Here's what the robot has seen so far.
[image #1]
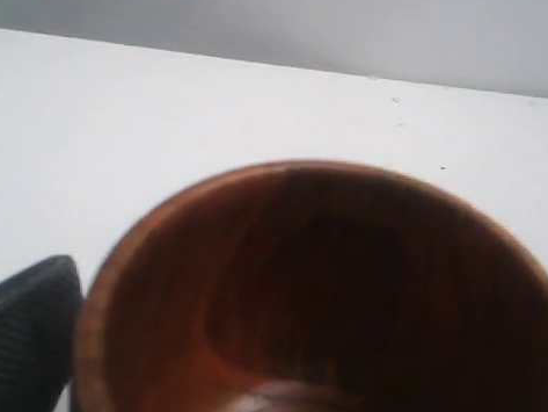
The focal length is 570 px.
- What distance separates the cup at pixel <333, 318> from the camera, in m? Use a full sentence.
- Looking through the camera, the cup at pixel <333, 318> is about 0.124 m away.
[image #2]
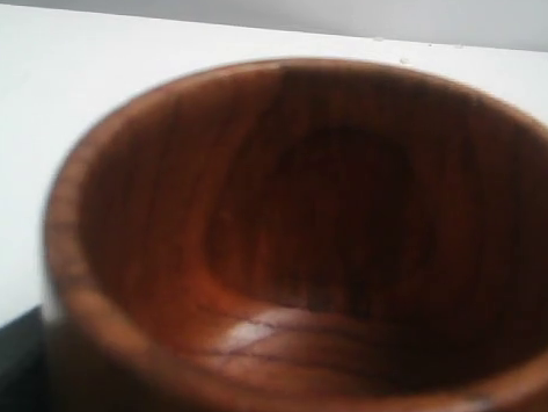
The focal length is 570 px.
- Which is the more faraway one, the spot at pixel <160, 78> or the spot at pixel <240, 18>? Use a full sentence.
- Seen from the camera, of the spot at pixel <160, 78> and the spot at pixel <240, 18> the further one is the spot at pixel <240, 18>.
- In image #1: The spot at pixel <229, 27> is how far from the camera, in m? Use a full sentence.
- Measured from the camera, the spot at pixel <229, 27> is 0.367 m away.
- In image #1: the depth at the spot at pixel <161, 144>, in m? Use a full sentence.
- The depth of the spot at pixel <161, 144> is 0.253 m.
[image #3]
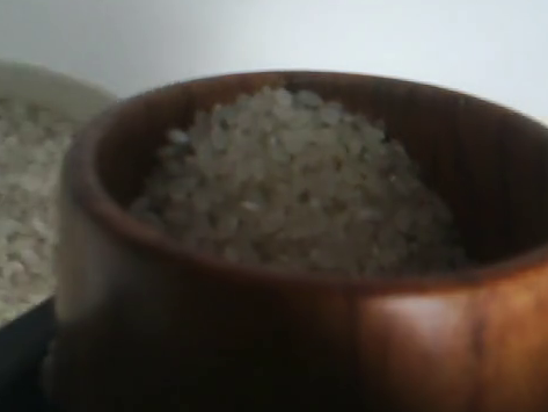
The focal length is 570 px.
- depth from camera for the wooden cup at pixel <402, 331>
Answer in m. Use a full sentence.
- The distance from the camera to the wooden cup at pixel <402, 331> is 0.057 m.
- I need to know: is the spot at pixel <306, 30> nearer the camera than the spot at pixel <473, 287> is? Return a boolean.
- false
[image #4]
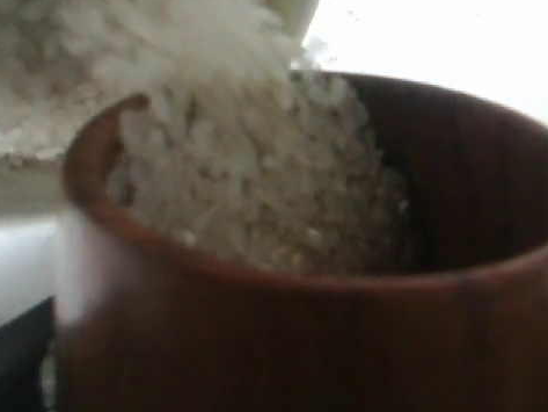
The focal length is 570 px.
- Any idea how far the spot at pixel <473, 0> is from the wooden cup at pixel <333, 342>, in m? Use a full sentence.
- A straight line from the spot at pixel <473, 0> to the wooden cup at pixel <333, 342> would be 0.286 m long.
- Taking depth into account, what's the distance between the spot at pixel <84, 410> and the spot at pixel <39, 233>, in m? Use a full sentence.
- The real-world distance between the spot at pixel <84, 410> and the spot at pixel <39, 233> is approximately 0.129 m.
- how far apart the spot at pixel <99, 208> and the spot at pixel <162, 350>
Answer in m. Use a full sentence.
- The estimated distance from the spot at pixel <162, 350> to the spot at pixel <99, 208> is 0.018 m.
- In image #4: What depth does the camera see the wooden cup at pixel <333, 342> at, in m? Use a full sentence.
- The wooden cup at pixel <333, 342> is at a depth of 0.057 m.
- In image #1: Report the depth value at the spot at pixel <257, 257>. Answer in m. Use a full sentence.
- The spot at pixel <257, 257> is at a depth of 0.113 m.
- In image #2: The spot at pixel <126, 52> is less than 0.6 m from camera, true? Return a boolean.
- true
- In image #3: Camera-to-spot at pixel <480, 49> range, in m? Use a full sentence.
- Along the camera's viewing axis, the spot at pixel <480, 49> is 0.382 m out.
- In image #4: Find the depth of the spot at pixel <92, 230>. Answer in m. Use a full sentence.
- Seen from the camera, the spot at pixel <92, 230> lies at a depth of 0.066 m.
